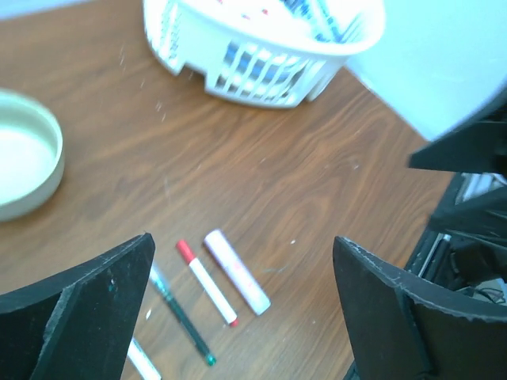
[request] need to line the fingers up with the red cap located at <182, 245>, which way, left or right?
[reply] Left.
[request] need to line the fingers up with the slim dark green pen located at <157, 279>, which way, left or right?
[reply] Left.
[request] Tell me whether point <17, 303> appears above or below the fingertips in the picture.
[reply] Below.
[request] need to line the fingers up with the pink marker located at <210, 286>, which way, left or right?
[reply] Left.
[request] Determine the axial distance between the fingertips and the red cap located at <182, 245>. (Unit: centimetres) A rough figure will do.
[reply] 13 cm.
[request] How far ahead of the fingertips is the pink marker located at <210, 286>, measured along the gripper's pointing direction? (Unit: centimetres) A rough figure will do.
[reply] 8 cm.
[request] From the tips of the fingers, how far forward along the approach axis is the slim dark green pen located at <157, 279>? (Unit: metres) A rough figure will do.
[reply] 0.08 m.
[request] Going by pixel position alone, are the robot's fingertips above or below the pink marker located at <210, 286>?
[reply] Above.
